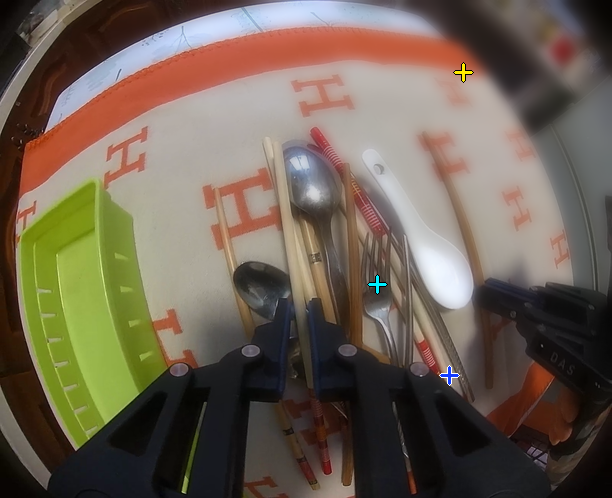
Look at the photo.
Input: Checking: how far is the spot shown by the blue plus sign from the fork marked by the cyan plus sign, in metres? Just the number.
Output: 0.099
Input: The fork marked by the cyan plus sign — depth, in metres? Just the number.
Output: 0.140
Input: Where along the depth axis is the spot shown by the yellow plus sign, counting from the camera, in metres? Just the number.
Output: 0.205
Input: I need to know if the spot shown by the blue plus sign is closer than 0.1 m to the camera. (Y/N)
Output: N
